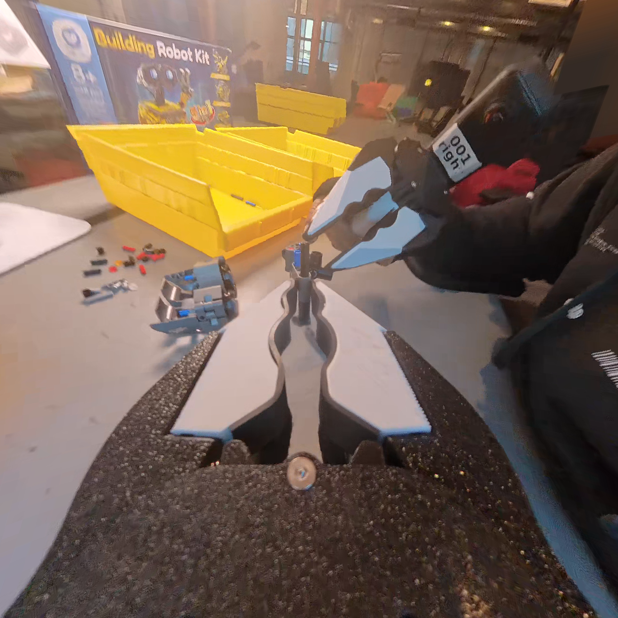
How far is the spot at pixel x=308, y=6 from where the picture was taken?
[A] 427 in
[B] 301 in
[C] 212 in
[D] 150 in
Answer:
D
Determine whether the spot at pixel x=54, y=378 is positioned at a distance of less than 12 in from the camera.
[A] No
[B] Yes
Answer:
B
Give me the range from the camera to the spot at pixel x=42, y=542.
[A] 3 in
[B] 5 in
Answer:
B
